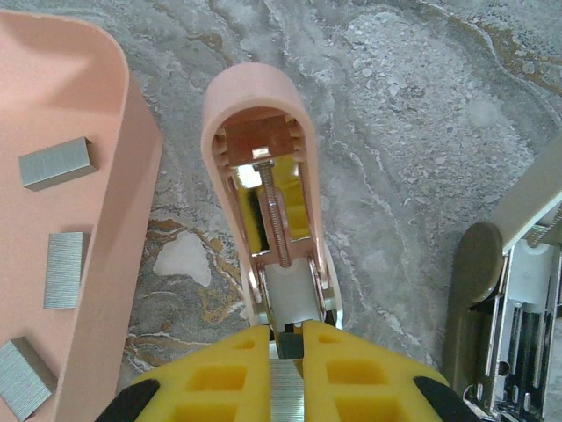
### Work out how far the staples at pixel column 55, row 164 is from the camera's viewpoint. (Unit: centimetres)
About 12.5 centimetres.

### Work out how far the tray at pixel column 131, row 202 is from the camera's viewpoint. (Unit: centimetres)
About 10.3 centimetres.

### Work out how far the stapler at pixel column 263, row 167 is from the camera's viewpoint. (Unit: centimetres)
About 7.4 centimetres.

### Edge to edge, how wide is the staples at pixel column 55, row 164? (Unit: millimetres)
The staples at pixel column 55, row 164: about 14 millimetres.

